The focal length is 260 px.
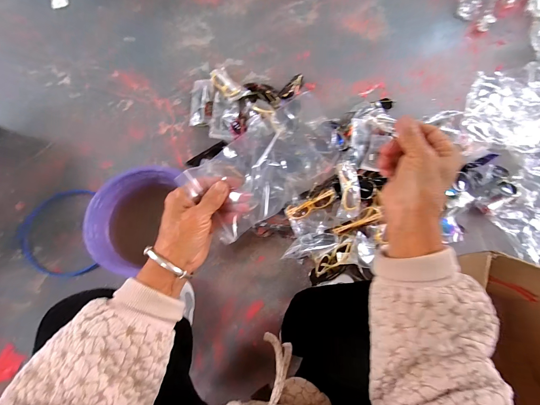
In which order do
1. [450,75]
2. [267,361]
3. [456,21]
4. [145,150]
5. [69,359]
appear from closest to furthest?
[69,359] < [267,361] < [145,150] < [450,75] < [456,21]

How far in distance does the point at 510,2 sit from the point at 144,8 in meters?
1.656

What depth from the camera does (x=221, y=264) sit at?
0.739m

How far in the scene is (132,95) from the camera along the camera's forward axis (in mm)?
931

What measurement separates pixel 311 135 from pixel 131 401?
0.797m

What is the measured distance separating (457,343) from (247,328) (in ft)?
1.830

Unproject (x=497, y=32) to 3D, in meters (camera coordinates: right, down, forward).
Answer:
(1.033, -0.772, 1.185)

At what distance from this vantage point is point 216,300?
71.2 centimetres

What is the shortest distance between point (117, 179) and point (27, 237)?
331 mm

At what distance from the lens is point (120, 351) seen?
228 millimetres

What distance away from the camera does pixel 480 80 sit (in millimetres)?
906

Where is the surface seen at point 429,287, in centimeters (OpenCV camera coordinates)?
(14.3, 7.7, 23.4)

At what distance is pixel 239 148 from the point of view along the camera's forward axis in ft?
2.738

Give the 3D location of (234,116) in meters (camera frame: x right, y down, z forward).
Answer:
(-0.121, -0.297, 0.895)

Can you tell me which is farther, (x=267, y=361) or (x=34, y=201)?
(x=34, y=201)

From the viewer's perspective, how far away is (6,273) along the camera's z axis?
703 millimetres

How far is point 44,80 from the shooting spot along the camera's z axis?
35.94 inches

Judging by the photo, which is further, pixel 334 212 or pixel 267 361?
pixel 334 212

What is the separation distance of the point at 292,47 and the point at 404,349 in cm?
109.6

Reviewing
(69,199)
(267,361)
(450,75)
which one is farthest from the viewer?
(450,75)

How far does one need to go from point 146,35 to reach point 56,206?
28.76 inches

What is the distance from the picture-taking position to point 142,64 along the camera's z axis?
1.010 m

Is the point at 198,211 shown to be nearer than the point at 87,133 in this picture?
Yes
